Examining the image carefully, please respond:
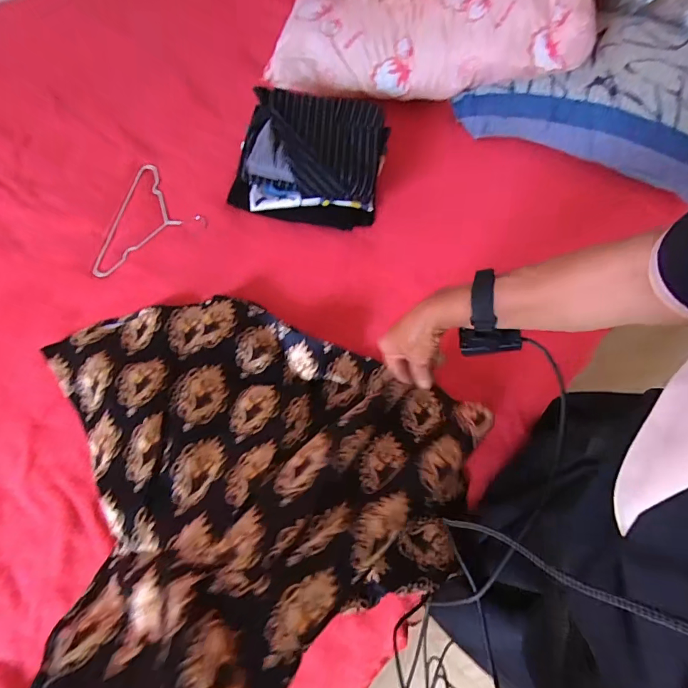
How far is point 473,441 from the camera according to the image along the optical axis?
0.622 meters

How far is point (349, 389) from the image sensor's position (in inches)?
28.28

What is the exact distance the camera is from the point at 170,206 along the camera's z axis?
86.4 centimetres

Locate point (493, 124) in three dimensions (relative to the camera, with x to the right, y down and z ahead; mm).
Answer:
(333, -490, 921)

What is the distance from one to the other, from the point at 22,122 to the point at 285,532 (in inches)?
40.95

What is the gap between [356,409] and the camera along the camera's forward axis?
0.574 metres

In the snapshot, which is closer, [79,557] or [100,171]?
[79,557]

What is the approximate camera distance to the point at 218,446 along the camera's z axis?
0.601m

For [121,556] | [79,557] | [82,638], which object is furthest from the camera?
[79,557]

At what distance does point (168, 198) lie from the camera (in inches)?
34.38

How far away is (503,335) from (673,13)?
1087 mm

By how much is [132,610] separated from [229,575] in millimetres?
115

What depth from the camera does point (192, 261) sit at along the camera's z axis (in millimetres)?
811

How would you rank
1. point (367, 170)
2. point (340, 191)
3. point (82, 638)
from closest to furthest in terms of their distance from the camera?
point (82, 638) → point (340, 191) → point (367, 170)

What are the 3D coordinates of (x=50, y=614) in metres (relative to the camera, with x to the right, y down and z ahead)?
(-0.404, 0.373, 0.569)

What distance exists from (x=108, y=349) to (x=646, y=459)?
0.761m

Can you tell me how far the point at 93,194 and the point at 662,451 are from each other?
0.982 m

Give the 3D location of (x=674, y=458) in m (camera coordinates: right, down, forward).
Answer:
(0.139, 0.048, 0.174)

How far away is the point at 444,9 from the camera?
0.825 metres

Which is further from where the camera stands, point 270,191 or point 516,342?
point 270,191

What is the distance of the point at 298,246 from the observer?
85.1 cm

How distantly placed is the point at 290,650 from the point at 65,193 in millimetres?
908

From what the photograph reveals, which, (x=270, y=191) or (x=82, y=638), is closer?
(x=82, y=638)
